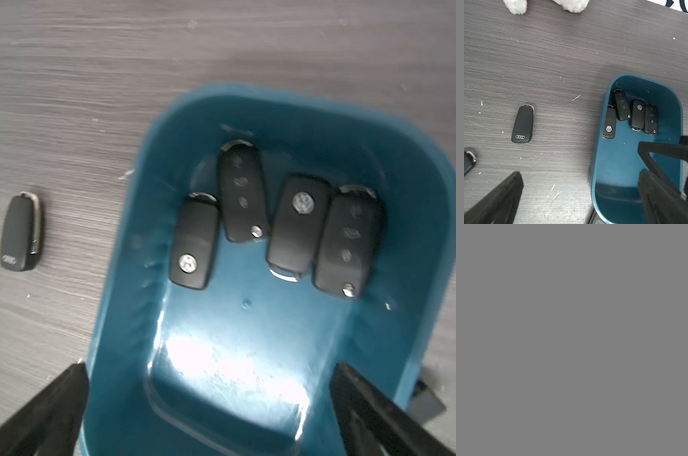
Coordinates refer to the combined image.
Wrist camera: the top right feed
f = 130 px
If the gripper moves 30 cm in the direction it points, is it still short of the black Audi-badged key at (523, 124), or not? no
In order to align with the black Audi-badged key at (523, 124), should the arm translate left or right? left
